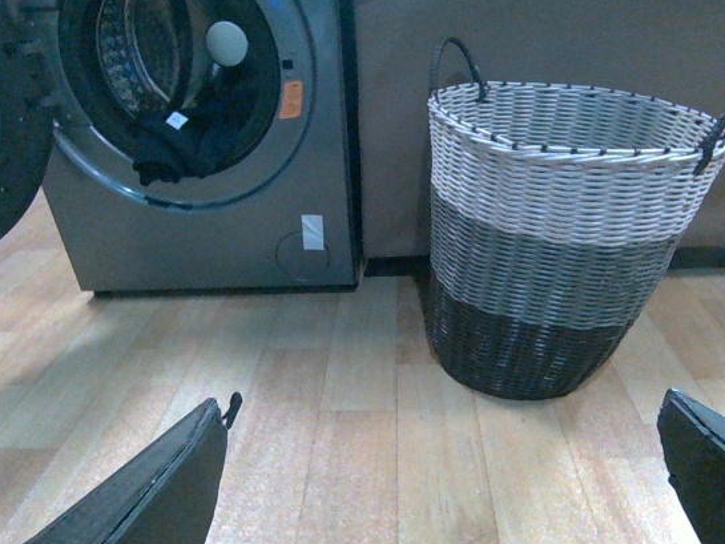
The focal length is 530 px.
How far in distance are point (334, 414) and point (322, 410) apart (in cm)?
2.2

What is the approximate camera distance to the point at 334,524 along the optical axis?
0.659 m

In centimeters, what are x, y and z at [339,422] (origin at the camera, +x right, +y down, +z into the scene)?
(-3.5, 23.6, 82.3)

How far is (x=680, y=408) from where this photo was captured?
9.1 centimetres

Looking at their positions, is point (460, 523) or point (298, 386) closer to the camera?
point (460, 523)

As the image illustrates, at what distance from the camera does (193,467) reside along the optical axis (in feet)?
0.285

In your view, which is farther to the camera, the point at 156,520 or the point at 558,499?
the point at 558,499

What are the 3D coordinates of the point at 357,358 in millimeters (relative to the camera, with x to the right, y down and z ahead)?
(-9, 158, 964)

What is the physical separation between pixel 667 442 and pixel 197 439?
8.5cm

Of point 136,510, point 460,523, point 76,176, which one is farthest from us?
point 76,176

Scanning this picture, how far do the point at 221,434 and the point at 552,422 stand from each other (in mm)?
800

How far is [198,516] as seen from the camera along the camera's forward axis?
8.9 centimetres

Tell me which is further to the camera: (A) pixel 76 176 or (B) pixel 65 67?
(A) pixel 76 176

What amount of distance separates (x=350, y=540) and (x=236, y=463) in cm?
21.1

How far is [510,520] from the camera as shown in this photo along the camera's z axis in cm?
65.4

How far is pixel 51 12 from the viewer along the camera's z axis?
90.3 cm

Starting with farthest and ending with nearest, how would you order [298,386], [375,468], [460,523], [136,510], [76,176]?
[76,176]
[298,386]
[375,468]
[460,523]
[136,510]

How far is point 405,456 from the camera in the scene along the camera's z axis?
757mm

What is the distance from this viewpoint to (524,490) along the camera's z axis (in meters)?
0.695

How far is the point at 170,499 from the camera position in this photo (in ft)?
0.264

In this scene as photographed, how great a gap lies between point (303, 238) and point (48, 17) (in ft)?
1.888

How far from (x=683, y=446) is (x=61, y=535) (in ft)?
0.320

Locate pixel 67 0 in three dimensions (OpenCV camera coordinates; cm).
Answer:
(-48.4, -44.5, 89.8)
